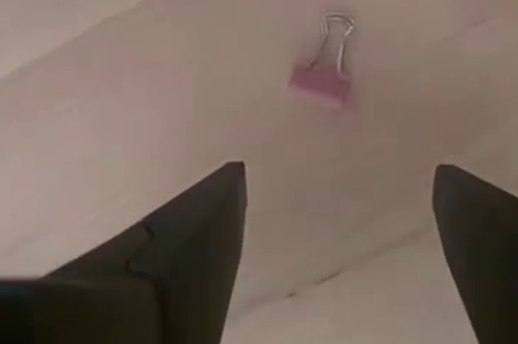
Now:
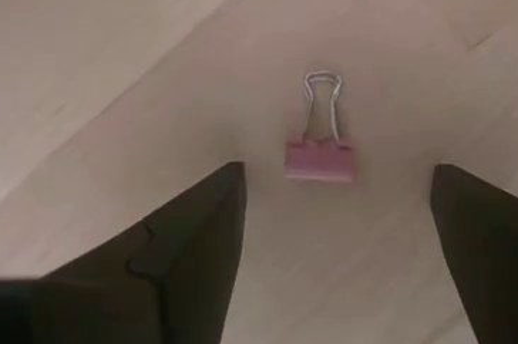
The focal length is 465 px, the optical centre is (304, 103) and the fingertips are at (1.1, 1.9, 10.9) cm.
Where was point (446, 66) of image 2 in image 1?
[443, 35]
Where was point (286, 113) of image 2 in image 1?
[302, 40]
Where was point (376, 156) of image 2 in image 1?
[368, 94]
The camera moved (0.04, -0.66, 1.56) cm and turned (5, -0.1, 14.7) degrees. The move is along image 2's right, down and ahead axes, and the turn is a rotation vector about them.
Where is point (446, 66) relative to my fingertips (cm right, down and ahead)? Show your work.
Same point in image 1: (443, 35)
Lens distortion: small
With the camera's turn undone = (443, 35) rotated by (-5, 0.1, -14.7) degrees = (426, 43)
Parallax in y = 43 − 66 = -23 px
Pixels from centre = 43 − 103 = -60 px
Depth = (focal length × move down − pixels from centre × move ahead) ÷ parallax = (465 × (-0.66) − (-60) × 1.56) ÷ (-23) = (-306.9 − (-93.6)) ÷ (-23) = -213.3 ÷ (-23) = 9.3 cm
Right of the camera = (x − centre x) × depth ÷ focal length = (446 − 304) × 9.3 ÷ 465 = 2.8 cm
Down from the camera = (y − centre y) × depth ÷ focal length = (66 − 103) × 9.3 ÷ 465 = -0.7 cm
Offset = (right, down, depth) − fingertips = (2.8, -0.7, 9.3) − (1.1, 1.9, 10.9) = (1.7, -2.6, -1.6) cm
Between the fingers? no
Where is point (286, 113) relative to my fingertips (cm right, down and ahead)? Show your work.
Same point in image 1: (302, 40)
Lens distortion: small
With the camera's turn undone = (302, 40) rotated by (-5, 0.1, -14.7) degrees = (292, 83)
Parallax in y = 83 − 113 = -30 px
Pixels from centre = 83 − 103 = -20 px
Depth = (focal length × move down − pixels from centre × move ahead) ÷ parallax = (465 × (-0.66) − (-20) × 1.56) ÷ (-30) = (-306.9 − (-31.2)) ÷ (-30) = -275.7 ÷ (-30) = 9.2 cm
Right of the camera = (x − centre x) × depth ÷ focal length = (286 − 304) × 9.2 ÷ 465 = -0.4 cm
Down from the camera = (y − centre y) × depth ÷ focal length = (113 − 103) × 9.2 ÷ 465 = 0.2 cm
Offset = (right, down, depth) − fingertips = (-0.4, 0.2, 9.2) − (1.1, 1.9, 10.9) = (-1.5, -1.7, -1.7) cm
Between the fingers? no
